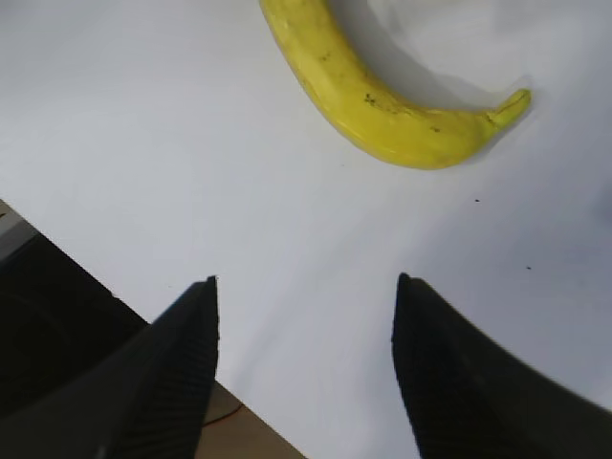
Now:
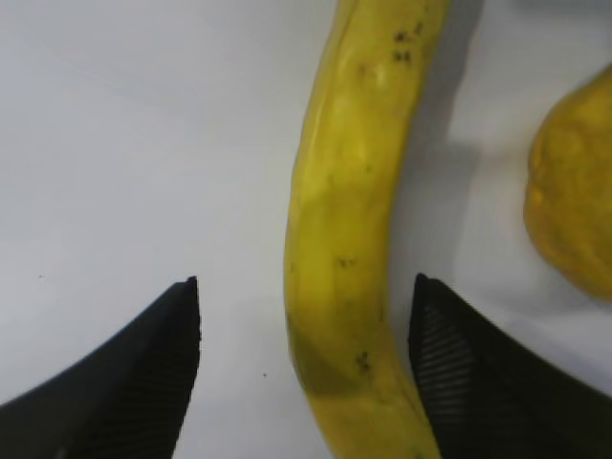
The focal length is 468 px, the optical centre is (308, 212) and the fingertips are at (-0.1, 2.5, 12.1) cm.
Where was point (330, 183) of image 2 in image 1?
[290, 25]
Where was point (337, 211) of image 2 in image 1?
[303, 35]
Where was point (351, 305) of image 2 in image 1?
[343, 76]
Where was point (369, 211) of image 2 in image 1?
[319, 25]
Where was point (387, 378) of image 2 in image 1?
[390, 100]
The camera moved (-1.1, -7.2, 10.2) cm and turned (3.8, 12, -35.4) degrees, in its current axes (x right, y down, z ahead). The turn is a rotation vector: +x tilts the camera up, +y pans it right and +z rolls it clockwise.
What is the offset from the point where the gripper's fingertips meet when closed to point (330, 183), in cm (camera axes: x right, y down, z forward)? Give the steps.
Same point in image 1: (290, 25)
Lens distortion: small
Without the rotation = (290, 25) rotated by (-3.8, -12, 35.4) degrees = (300, 52)
Parallax in y = 52 - 183 = -131 px
Pixels from centre = 52 - 212 = -160 px
Depth = (focal length * move down - pixels from centre * move ahead) / parallax = (468 * (-7.2) - (-160) * 10.2) / (-131) = (-3369.6 - (-1632)) / (-131) = -1737.6 / (-131) = 13.3 cm
Right of the camera = (x - centre x) * depth / focal length = (330 - 308) * 13.3 / 468 = 0.6 cm
Down from the camera = (y - centre y) * depth / focal length = (183 - 212) * 13.3 / 468 = -0.8 cm
From the fingertips = (right, down, depth) - fingertips = (0.6, -0.8, 13.3) - (-0.1, 2.5, 12.1) = (0.7, -3.3, 1.2) cm
Between the fingers? no
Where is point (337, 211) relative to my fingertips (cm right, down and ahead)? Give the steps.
Same point in image 1: (303, 35)
Lens distortion: small
Without the rotation = (303, 35) rotated by (-3.8, -12, 35.4) degrees = (304, 68)
Parallax in y = 68 - 211 = -143 px
Pixels from centre = 68 - 212 = -144 px
Depth = (focal length * move down - pixels from centre * move ahead) / parallax = (468 * (-7.2) - (-144) * 10.2) / (-143) = (-3369.6 - (-1468.8)) / (-143) = -1900.8 / (-143) = 13.3 cm
Right of the camera = (x - centre x) * depth / focal length = (337 - 308) * 13.3 / 468 = 0.8 cm
Down from the camera = (y - centre y) * depth / focal length = (211 - 212) * 13.3 / 468 = 0.0 cm
From the fingertips = (right, down, depth) - fingertips = (0.8, 0.0, 13.3) - (-0.1, 2.5, 12.1) = (0.9, -2.5, 1.2) cm
Between the fingers? no
